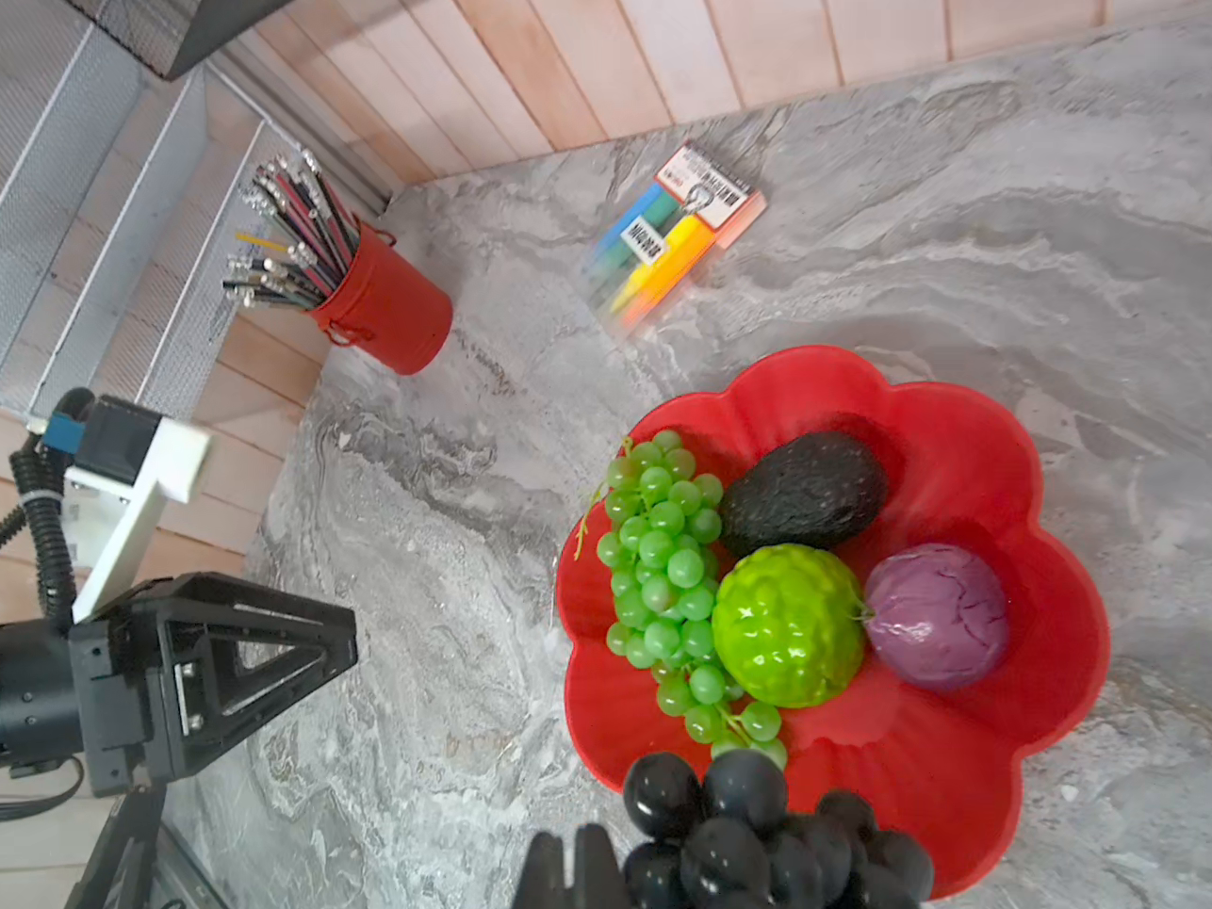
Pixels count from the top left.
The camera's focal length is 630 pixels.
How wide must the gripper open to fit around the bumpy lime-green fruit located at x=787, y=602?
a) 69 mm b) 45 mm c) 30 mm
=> a
